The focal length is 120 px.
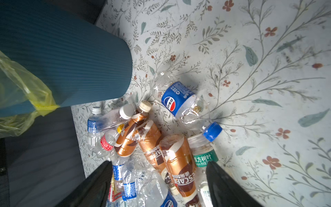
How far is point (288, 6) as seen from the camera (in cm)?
15.7

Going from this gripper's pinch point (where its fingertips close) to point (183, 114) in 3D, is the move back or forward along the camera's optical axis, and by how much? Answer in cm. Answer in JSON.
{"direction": "forward", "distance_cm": 10.7}

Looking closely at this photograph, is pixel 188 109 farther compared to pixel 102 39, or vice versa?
pixel 102 39

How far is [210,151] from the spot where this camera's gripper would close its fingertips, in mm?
145

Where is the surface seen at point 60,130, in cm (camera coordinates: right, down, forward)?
(-61.9, 17.3, 72.3)

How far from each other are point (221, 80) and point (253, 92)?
0.052 metres

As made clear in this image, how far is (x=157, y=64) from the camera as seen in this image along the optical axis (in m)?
0.302

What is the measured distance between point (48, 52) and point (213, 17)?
0.299 metres

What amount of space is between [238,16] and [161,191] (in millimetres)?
334

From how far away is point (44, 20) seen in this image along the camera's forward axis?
19.8cm

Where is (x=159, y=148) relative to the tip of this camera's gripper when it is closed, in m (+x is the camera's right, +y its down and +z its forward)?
(0.001, 0.041, 0.144)

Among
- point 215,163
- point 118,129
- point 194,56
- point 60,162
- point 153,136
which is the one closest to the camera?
point 215,163

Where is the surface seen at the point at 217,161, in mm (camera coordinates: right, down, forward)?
(102, 99, 204)

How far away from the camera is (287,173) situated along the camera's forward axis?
16.8 cm

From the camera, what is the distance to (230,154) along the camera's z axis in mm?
213

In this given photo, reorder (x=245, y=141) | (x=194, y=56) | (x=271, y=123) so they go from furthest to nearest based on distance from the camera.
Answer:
(x=194, y=56), (x=245, y=141), (x=271, y=123)

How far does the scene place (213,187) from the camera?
0.085 m

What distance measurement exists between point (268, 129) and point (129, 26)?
407mm

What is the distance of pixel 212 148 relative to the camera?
0.684 feet

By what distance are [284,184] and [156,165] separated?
21.4cm

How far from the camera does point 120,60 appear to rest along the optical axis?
0.324 m

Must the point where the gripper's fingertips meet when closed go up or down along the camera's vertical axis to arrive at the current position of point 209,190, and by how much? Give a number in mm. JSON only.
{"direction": "down", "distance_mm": 17}

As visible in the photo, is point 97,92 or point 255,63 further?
point 97,92

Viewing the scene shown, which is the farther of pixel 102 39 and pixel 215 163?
pixel 102 39

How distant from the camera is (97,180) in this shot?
74mm

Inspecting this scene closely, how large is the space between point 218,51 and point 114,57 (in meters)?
0.250

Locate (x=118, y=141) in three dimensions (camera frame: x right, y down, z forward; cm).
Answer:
(-11.9, 10.7, 33.1)
